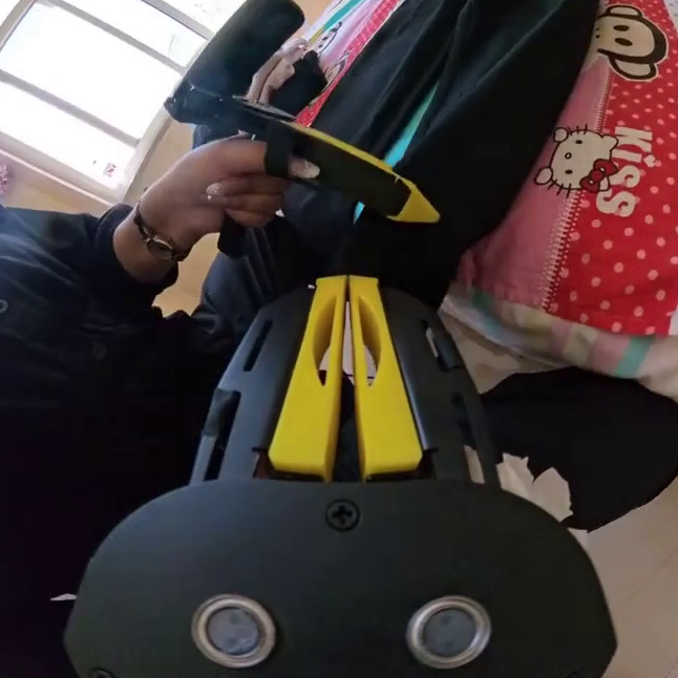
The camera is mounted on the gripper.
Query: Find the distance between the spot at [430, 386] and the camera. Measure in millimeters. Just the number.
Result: 77
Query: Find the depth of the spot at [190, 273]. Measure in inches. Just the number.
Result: 59.3
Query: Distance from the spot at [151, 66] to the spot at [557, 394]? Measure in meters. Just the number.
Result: 1.942
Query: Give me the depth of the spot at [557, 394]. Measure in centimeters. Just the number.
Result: 19.0
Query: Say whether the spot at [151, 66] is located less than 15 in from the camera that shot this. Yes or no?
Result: No
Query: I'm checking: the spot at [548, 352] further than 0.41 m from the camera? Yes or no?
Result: No
